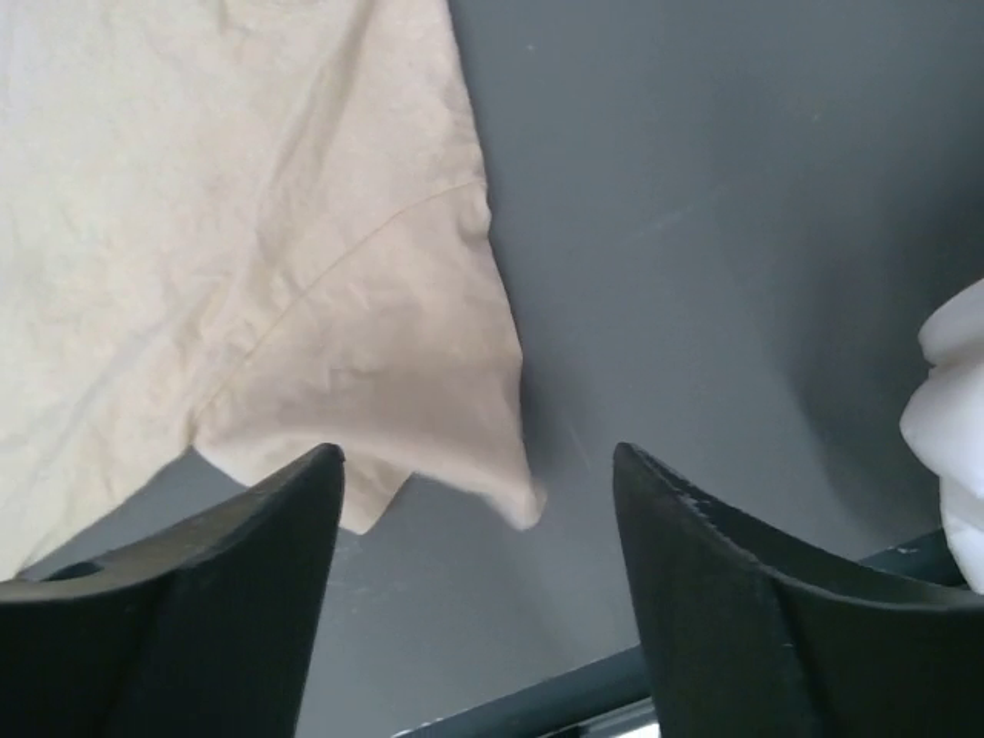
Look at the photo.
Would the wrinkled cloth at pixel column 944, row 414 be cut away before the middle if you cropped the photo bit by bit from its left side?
No.
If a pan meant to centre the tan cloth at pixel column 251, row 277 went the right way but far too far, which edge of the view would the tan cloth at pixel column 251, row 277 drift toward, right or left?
Right.
